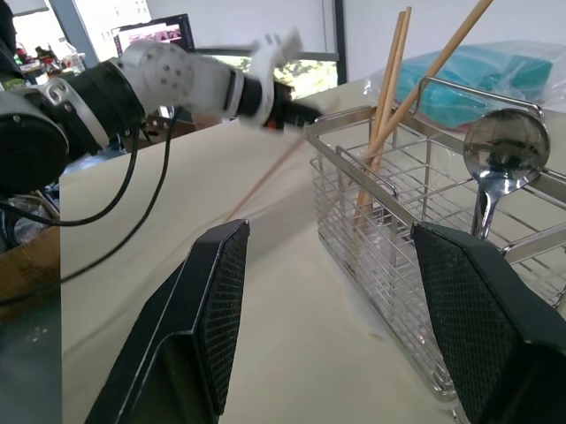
measured depth of the point at column 419, row 335	0.25 m
the point at column 507, row 266 camera range	0.07 m
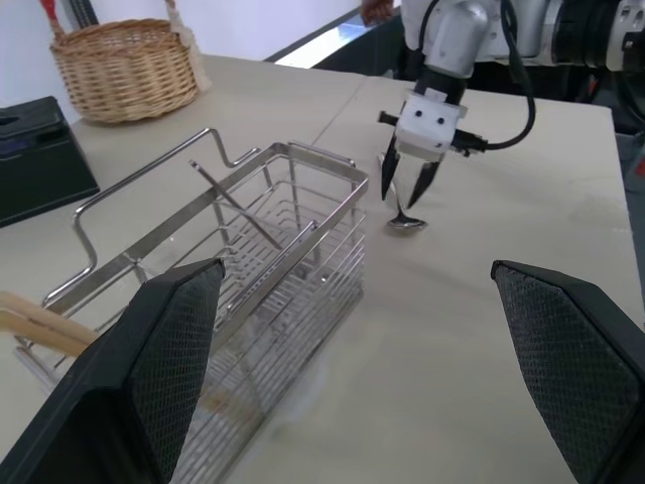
measured depth of the point at column 438, row 48	0.32 m
the point at column 541, row 55 camera range	0.31 m
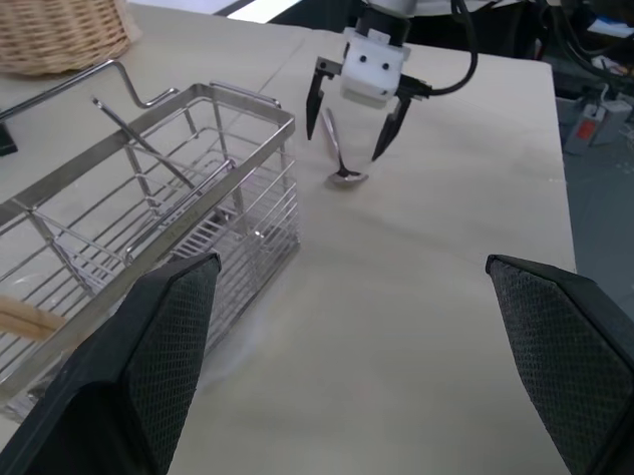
measured depth of the point at column 382, row 165	0.42 m
the point at column 525, row 247 camera range	0.35 m
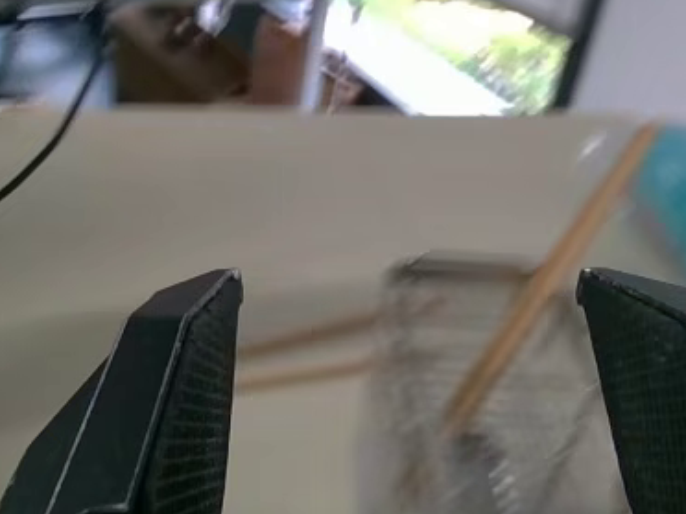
measured depth of the point at column 179, row 472	0.07 m
the point at column 650, row 284 camera range	0.09 m
